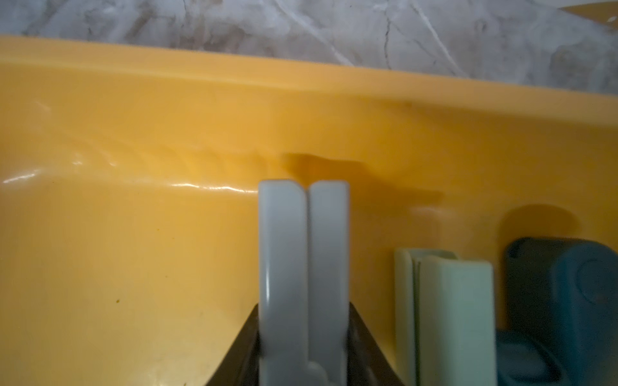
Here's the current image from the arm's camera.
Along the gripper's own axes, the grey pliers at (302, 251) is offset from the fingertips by zero centimetres left, four centimetres up and one centimetre back.
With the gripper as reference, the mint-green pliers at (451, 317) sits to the right.
